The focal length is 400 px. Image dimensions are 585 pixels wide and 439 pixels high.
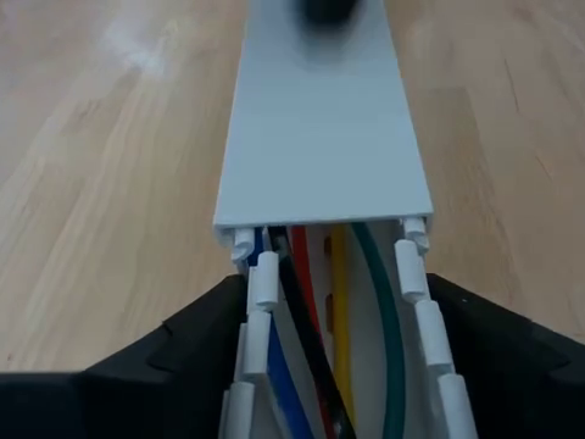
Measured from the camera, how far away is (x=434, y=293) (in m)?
0.09

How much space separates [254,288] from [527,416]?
0.181 feet

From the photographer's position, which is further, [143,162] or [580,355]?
[143,162]

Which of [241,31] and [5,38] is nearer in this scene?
[241,31]

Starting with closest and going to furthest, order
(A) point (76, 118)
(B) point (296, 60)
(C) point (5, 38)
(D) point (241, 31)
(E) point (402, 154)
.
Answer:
(E) point (402, 154) < (B) point (296, 60) < (A) point (76, 118) < (D) point (241, 31) < (C) point (5, 38)

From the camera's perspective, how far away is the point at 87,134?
7.80 inches

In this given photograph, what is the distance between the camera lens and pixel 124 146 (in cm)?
18.8

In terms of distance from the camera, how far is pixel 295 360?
11.1 cm

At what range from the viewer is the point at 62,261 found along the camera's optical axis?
153 millimetres

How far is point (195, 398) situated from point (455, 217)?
10.7cm

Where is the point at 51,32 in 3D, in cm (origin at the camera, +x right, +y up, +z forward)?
(-16.4, 12.8, 27.2)

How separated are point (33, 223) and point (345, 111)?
0.462 ft

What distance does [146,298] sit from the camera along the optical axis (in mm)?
137

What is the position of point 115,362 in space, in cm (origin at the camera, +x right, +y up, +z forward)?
(-2.7, -2.2, 6.0)

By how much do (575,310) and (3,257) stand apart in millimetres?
204

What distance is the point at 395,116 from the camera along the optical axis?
0.11 metres

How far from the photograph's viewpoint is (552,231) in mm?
128
